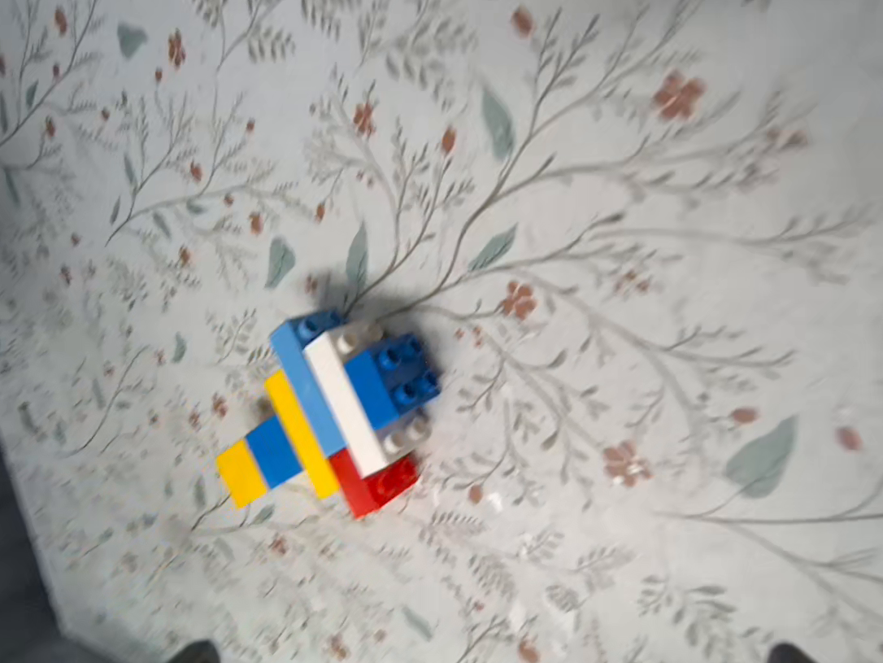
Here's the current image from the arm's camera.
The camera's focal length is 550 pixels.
What would you say the width of the blue building block seen at (392,379) is (m)? Return JSON.
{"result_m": 0.034}
What's the range from the camera to the white lego brick seen at (376,450) (m)? Return JSON.
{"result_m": 0.246}
Work out how far the blue building block seen at (392,379) is from the camera's viewpoint. (Unit: m) Return JSON.
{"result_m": 0.245}
